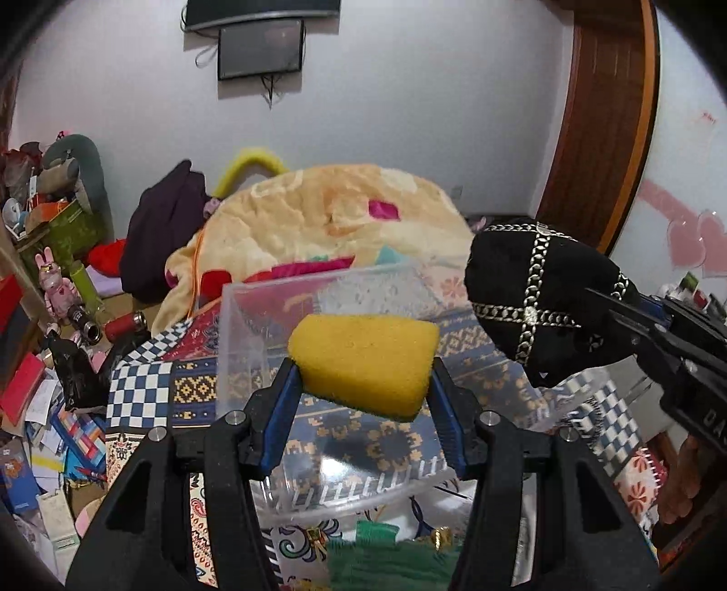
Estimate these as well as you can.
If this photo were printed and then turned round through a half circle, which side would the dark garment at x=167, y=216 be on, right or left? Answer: right
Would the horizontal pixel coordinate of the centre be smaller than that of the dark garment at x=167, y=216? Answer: no
